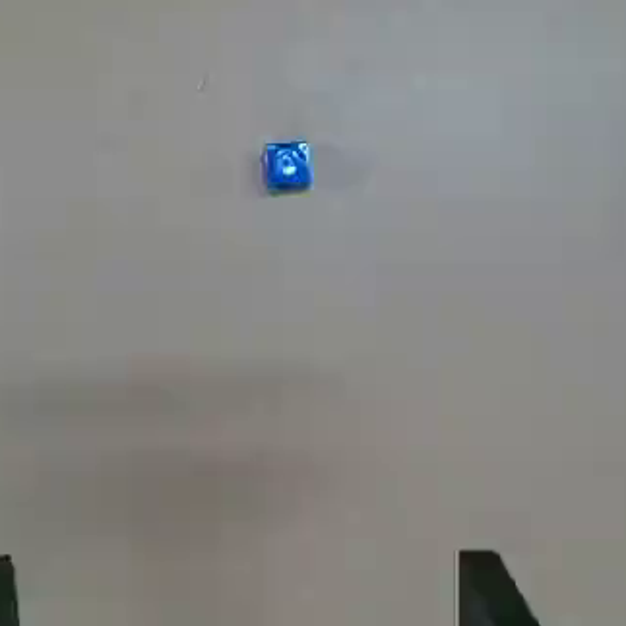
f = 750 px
Would a 29 centimetres advance of the TCP along its approach vector fall short of the blue block? yes
Please tell me how far I should go up or down in the tool frame to center on the blue block. Round it. Go 11 centimetres up.
